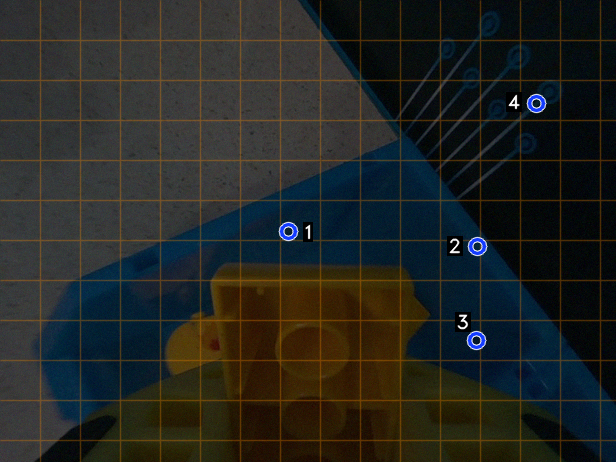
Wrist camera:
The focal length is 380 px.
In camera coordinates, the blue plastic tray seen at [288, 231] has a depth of 23.7cm.
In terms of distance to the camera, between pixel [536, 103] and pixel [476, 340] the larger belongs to pixel [536, 103].
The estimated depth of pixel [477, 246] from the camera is 21.9cm.
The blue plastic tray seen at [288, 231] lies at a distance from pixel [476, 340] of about 14.0cm.
